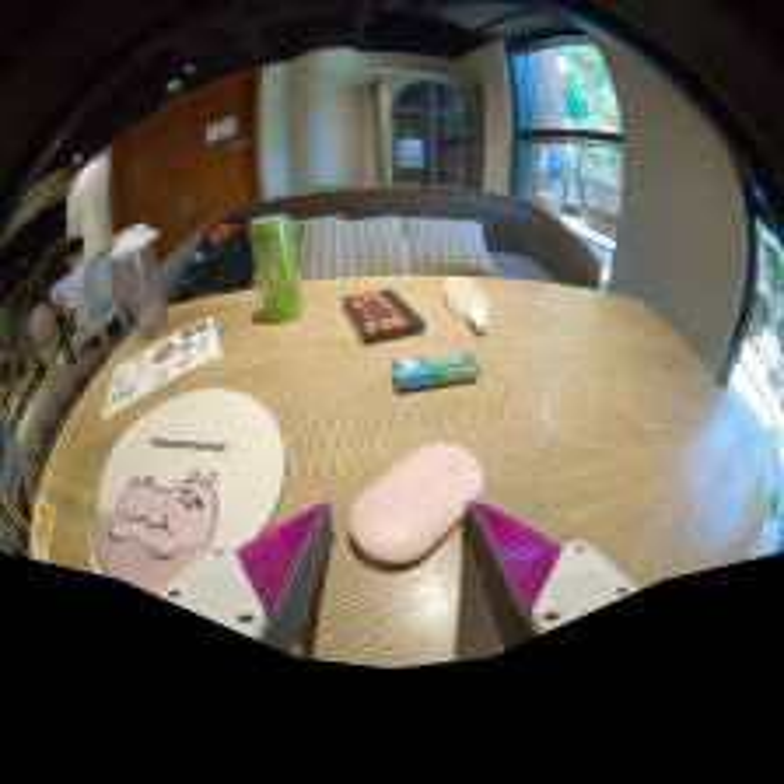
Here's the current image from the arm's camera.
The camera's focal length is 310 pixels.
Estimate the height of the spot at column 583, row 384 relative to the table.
around 0.0 cm
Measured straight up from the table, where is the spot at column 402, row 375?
around 1.9 cm
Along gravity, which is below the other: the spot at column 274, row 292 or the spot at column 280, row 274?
the spot at column 274, row 292
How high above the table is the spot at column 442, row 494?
around 3.0 cm
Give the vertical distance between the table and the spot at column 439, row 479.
around 3.1 cm
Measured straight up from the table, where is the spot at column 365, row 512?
around 2.9 cm
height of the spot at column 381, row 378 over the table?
around 0.0 cm
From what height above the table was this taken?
around 19.6 cm
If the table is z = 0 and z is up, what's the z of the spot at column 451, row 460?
around 3.0 cm
